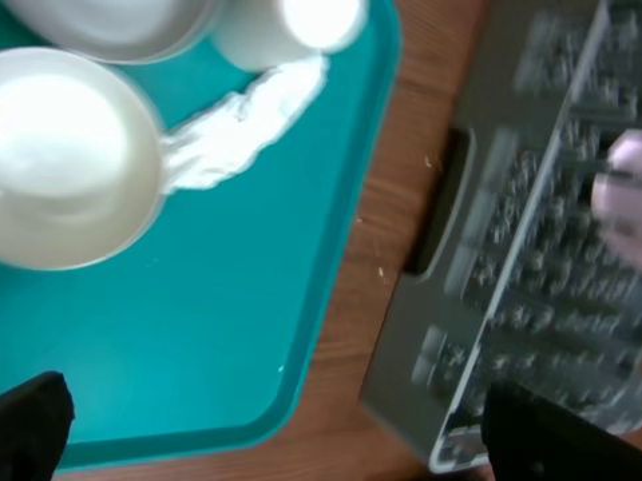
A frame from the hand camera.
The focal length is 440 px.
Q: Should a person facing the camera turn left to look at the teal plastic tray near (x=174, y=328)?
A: no
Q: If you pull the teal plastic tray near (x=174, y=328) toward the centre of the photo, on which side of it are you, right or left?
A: right
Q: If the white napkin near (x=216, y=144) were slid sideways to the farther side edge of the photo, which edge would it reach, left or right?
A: right
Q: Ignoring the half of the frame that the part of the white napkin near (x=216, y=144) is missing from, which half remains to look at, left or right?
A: left
